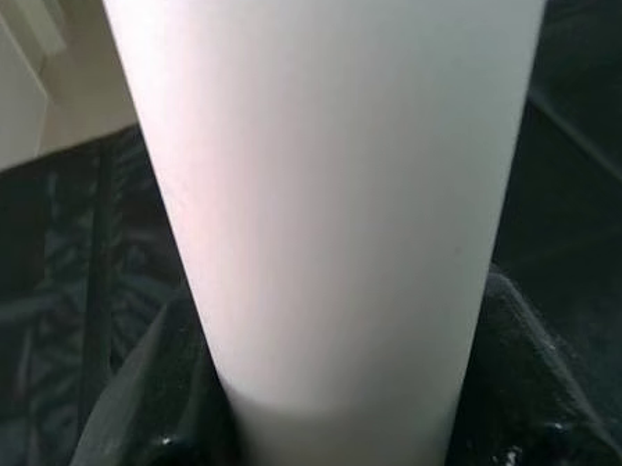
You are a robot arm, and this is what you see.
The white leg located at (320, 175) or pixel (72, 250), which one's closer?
The white leg located at (320, 175) is closer to the camera.
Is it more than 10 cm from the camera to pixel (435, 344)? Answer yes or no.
no
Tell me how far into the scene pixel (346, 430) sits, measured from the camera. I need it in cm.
Approximately 6 cm.
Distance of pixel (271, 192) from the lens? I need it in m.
I'd estimate 0.05 m.
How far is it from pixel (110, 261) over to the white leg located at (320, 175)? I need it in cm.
Close to 37 cm.
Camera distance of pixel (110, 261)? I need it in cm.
Around 39 cm.
